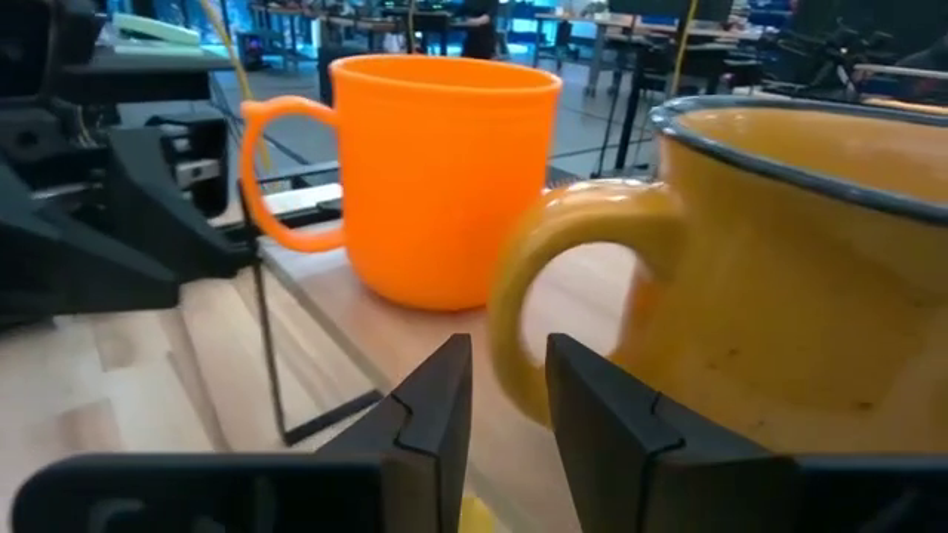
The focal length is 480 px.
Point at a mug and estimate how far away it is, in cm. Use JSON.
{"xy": [439, 119], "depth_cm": 15.4}
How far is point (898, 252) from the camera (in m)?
0.079
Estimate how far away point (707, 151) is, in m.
0.090
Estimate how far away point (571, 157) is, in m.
3.732
